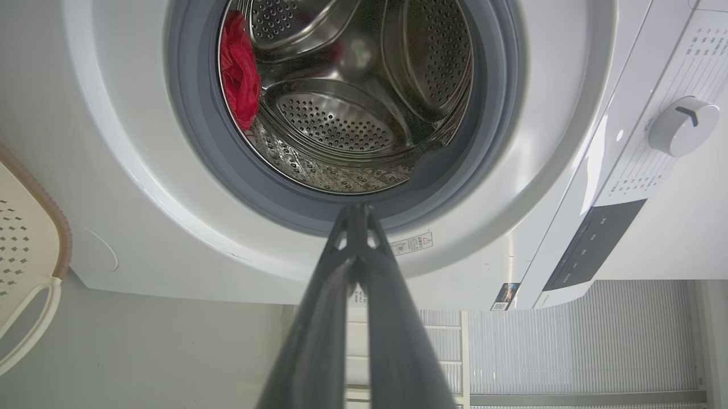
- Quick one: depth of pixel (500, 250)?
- Approximately 34.8 centimetres.
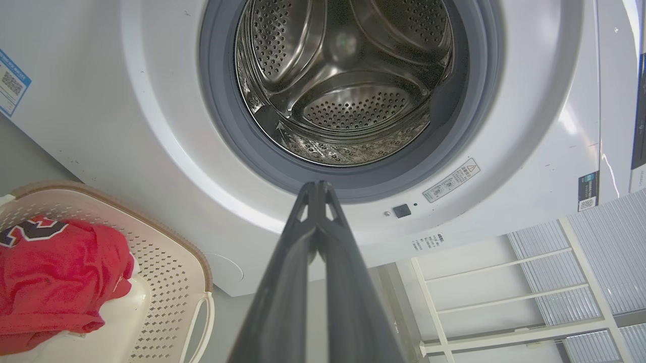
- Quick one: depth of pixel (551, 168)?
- Approximately 29.2 centimetres.
